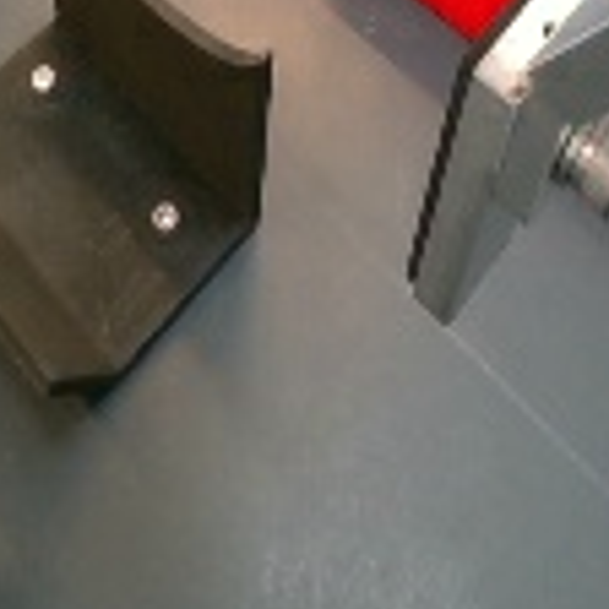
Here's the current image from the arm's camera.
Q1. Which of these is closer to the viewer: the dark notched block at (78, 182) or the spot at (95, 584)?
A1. the spot at (95, 584)

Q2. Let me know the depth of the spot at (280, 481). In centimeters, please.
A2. 30.3 centimeters

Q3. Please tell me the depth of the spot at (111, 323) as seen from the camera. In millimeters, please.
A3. 312 millimeters

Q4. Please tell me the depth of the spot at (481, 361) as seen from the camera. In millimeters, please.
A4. 331 millimeters

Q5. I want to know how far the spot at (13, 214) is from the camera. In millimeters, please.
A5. 325 millimeters

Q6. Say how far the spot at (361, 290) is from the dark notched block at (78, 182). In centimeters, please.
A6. 11.7 centimeters

